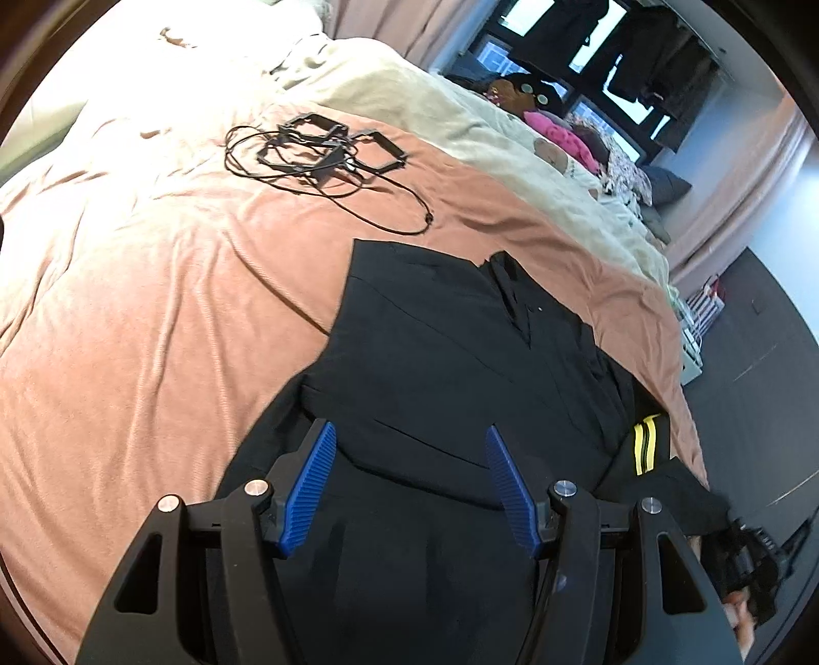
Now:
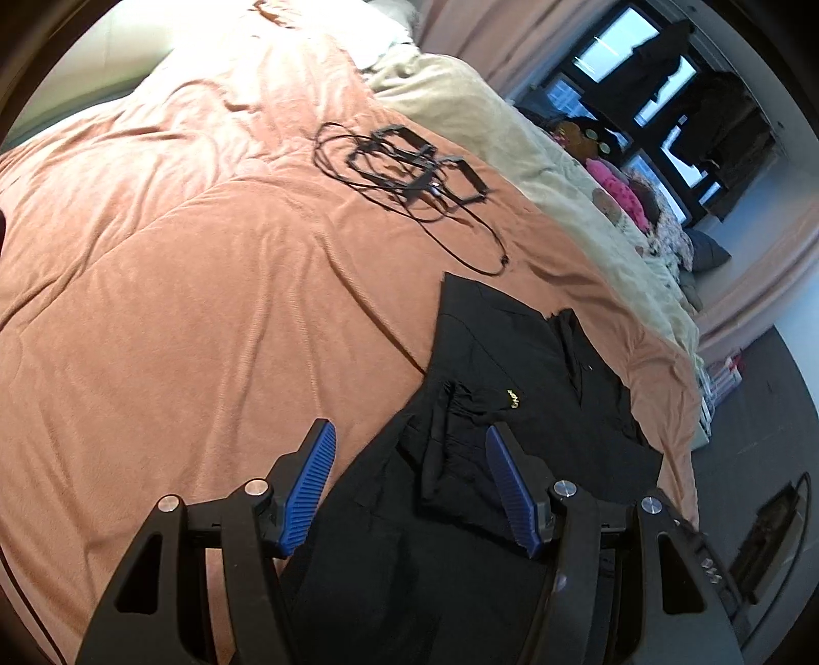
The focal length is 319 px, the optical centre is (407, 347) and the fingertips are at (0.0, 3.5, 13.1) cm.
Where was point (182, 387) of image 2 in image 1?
[110, 387]
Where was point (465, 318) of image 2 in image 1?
[373, 278]
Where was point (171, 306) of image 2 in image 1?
[99, 321]
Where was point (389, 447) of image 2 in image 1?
[283, 410]
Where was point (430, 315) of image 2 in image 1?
[339, 281]
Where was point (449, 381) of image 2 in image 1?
[357, 340]
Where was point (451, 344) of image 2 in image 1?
[356, 304]
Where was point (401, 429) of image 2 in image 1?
[295, 390]
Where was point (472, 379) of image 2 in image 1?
[384, 334]
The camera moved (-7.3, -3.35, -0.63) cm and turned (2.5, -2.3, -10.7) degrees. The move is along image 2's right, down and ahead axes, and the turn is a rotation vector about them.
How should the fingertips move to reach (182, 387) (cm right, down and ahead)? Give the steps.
Same point in image 1: (110, 387)
Lens distortion: too large to triangulate
Depth by eye ≈ 18.2 cm
Right of the camera ≈ -15.8 cm
Down from the camera ≈ 2.8 cm
Offset = (right, down, depth) - fingertips = (-15.8, 2.8, 18.2) - (0.0, 3.5, 13.1) = (-15.8, -0.7, 5.1) cm
Would closing now pinch that exact spot? no
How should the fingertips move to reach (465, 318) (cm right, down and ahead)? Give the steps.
Same point in image 1: (373, 278)
Lens distortion: small
With the camera's turn undone = (373, 278) rotated by (-2.5, 2.3, 10.7) degrees = (398, 289)
Parallax in x = 398 - 465 = -67 px
Pixels from centre = 398 - 407 = -9 px
Depth = (focal length * move right - pixels from centre * move ahead) / parallax = (319 * (-7.3) - (-9) * (-0.63)) / (-67) = (-2328.7 - 5.67) / (-67) = -2334.37 / (-67) = 34.8 cm
Right of the camera = (x - centre x) * depth / focal length = (465 - 407) * 34.8 / 319 = 6.3 cm
Down from the camera = (y - centre y) * depth / focal length = (318 - 347) * 34.8 / 319 = -3.2 cm
Offset = (right, down, depth) - fingertips = (6.3, -3.2, 34.8) - (0.0, 3.5, 13.1) = (6.3, -6.7, 21.7) cm
Would closing now pinch that exact spot? no
